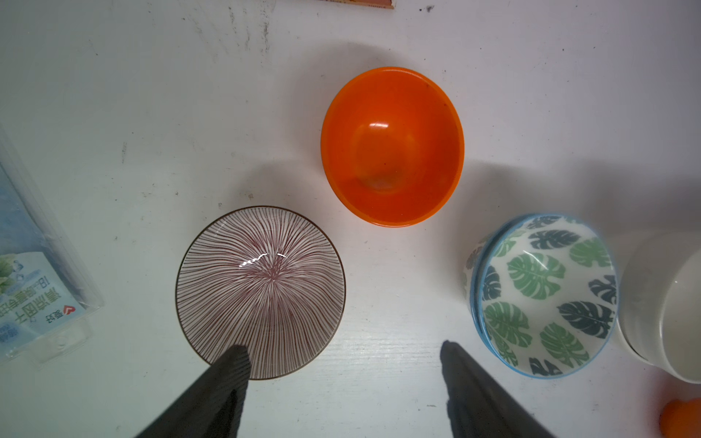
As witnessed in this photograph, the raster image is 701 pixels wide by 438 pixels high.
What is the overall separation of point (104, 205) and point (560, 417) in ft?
1.65

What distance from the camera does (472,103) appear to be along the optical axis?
25.3cm

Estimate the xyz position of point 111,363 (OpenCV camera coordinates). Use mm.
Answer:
(-201, 118, 211)

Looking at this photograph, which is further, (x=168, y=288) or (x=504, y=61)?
(x=504, y=61)

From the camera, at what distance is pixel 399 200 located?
217 millimetres

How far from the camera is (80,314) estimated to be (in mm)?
204

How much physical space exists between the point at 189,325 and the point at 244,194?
0.10 m

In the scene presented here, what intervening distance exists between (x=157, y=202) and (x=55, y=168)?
0.261 feet

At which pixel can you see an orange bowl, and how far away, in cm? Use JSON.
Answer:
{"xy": [393, 145], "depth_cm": 23.0}

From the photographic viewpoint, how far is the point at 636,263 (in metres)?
0.21

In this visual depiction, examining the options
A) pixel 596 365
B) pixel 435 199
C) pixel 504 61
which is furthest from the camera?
pixel 596 365

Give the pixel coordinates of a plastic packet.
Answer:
(33, 303)

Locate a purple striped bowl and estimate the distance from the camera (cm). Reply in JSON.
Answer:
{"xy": [261, 292], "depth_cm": 21.4}

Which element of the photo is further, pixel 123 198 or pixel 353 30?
pixel 353 30

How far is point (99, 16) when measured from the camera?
203 millimetres

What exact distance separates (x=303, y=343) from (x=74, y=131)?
248mm

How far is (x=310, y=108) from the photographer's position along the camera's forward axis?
0.23 m

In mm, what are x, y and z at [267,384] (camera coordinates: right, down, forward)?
(-74, 148, 231)

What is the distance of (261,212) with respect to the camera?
0.18 meters

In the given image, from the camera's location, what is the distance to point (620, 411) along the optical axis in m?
0.29
